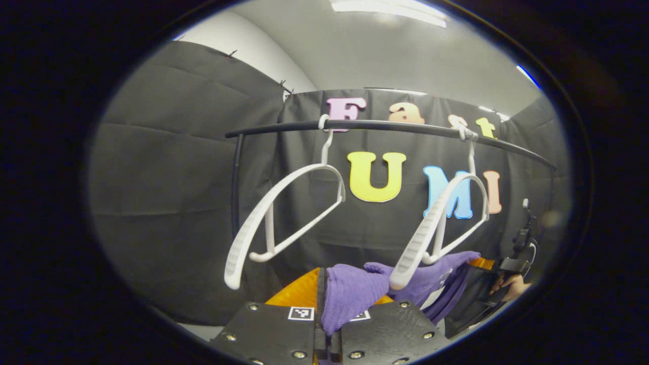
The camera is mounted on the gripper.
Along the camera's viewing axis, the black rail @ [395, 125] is 228 millimetres out.
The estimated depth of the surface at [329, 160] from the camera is 987 millimetres.
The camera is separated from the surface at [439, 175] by 745 millimetres.
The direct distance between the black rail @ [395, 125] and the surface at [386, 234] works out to 680 millimetres.
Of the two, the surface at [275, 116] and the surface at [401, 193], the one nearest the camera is the surface at [401, 193].
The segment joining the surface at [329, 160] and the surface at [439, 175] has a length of 674 millimetres.
